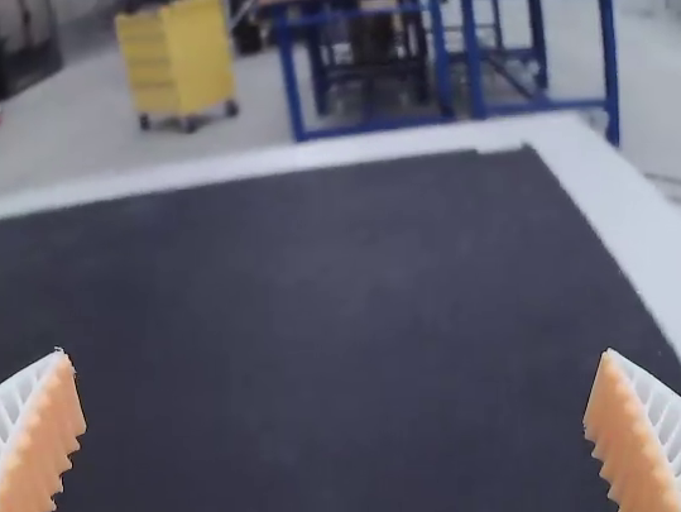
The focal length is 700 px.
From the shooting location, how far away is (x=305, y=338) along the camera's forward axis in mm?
579

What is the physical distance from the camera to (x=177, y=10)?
344.0 cm

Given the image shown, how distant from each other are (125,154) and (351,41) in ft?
4.389

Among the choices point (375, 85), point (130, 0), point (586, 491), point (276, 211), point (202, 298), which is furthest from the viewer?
point (130, 0)

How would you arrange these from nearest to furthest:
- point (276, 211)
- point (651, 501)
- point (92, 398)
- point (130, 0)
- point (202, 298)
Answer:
point (651, 501) → point (92, 398) → point (202, 298) → point (276, 211) → point (130, 0)

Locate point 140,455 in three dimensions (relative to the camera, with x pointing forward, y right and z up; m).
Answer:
(0.455, -0.140, -0.140)

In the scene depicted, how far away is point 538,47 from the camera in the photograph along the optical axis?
11.657ft

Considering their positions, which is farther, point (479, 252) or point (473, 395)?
point (479, 252)

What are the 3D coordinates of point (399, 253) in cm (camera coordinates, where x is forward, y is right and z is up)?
(70.1, 6.0, 0.3)

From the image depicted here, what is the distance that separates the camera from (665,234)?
655 mm

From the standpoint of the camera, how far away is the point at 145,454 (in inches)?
17.96

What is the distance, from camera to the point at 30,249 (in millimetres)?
880

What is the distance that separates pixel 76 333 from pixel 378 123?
2517 mm

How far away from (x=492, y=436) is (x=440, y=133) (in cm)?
73.3

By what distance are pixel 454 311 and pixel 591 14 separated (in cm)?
536.2

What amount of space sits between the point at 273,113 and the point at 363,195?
2.943 m

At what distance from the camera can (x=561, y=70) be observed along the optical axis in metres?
3.844

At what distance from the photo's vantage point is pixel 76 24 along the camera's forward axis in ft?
17.986

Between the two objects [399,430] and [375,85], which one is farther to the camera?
[375,85]

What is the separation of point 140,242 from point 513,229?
1.464ft

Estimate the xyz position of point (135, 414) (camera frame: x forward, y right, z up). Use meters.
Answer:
(0.503, -0.156, -0.121)

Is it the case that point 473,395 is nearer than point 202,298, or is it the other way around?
point 473,395

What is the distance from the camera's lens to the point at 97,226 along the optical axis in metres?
0.916
